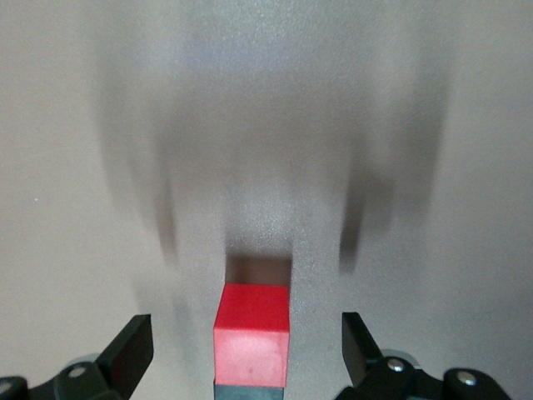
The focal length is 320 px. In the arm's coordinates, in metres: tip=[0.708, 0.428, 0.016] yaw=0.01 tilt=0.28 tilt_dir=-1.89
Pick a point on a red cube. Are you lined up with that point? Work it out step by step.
Red cube: pixel (251, 331)
Spot straight below the gripper: (247, 318)
Offset right in the picture ≈ 0.005 m
Offset up in the picture ≈ 0.011 m (as if seen from straight overhead; perspective puts the point's pixel below the landing spot)
Picture right, in the arm's axes = (cos(yaw), sin(yaw)) = (cos(0.01), sin(0.01)) = (1.000, 0.010)
Picture up, in the arm's axes = (-sin(yaw), cos(yaw)) = (-0.010, 1.000)
Move = offset right * picture right + offset up * picture up = 0.005 * (1.000, 0.010) + 0.011 * (-0.010, 1.000) = (0.005, 0.011) m
Target = tip + move = (0.708, 0.428) + (0.005, 0.011) = (0.713, 0.439) m
Length of the move = sqrt(0.005^2 + 0.011^2) = 0.012 m
Lined up (within 0.02 m)? 0.012 < 0.02, so yes
